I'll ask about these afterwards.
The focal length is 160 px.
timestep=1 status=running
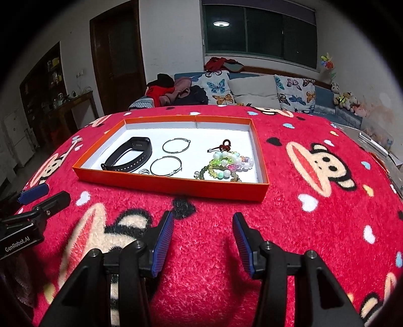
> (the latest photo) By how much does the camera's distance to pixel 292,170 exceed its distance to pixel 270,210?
About 5.0 cm.
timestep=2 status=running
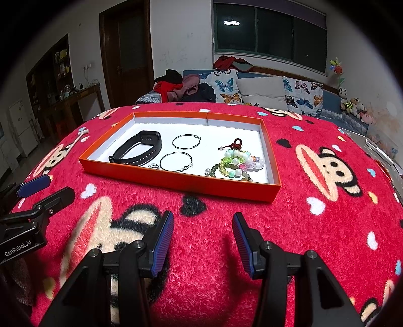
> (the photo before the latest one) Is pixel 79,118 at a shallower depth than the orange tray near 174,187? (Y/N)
N.
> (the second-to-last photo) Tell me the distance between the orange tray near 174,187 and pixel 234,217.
About 9.0 cm.
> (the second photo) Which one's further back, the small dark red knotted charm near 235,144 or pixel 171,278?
The small dark red knotted charm near 235,144.
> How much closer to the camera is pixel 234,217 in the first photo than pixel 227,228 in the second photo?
3.8 cm.
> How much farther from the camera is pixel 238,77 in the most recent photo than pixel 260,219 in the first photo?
133.6 cm.
